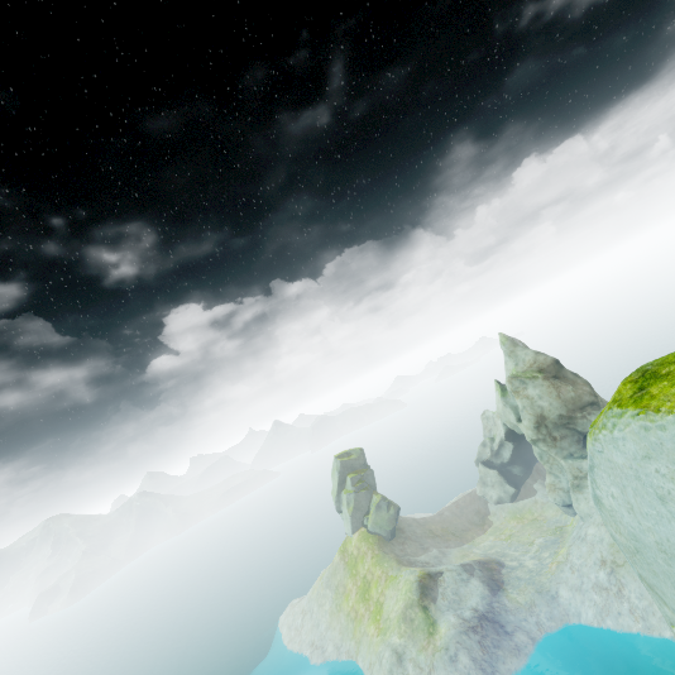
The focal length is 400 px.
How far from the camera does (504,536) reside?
233ft

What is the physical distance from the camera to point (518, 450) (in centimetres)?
8009

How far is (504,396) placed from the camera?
73.1m

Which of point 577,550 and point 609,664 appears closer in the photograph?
point 609,664

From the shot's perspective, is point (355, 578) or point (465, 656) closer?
point (465, 656)

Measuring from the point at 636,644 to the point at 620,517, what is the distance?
60236mm

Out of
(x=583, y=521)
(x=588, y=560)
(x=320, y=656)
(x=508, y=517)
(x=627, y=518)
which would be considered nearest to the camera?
(x=627, y=518)

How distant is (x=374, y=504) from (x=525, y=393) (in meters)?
34.8

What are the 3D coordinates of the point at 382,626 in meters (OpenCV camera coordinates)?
(6.60, 42.62, 59.72)

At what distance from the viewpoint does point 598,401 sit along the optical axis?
211ft

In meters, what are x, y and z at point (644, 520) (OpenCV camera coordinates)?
(1.99, 1.19, 2.66)

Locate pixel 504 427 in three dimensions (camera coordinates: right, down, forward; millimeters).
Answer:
(31410, 17093, 76500)

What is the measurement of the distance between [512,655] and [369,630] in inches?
869

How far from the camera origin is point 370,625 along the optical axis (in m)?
62.6

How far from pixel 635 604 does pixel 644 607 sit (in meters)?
0.86

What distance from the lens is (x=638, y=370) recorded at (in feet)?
9.02

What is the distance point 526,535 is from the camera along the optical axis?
6808 centimetres

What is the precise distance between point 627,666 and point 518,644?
10820mm

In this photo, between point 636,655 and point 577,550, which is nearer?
point 636,655

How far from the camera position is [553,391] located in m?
64.6

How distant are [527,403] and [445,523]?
31.1m

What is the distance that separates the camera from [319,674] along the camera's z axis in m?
64.2

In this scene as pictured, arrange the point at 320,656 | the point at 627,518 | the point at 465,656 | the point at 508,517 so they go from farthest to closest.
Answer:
1. the point at 508,517
2. the point at 320,656
3. the point at 465,656
4. the point at 627,518
